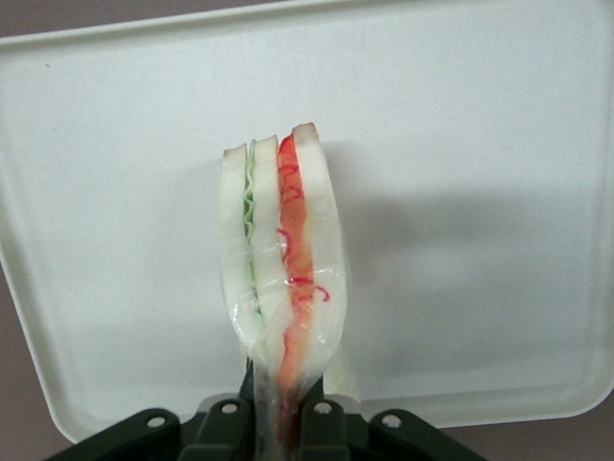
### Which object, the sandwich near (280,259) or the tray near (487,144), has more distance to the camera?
the tray

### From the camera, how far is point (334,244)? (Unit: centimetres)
15.8 centimetres

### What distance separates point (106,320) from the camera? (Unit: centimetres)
27.4 centimetres

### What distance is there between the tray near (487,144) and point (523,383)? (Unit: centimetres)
16.3 centimetres

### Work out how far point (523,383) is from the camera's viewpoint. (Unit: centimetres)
27.1 centimetres

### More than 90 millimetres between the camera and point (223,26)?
yes

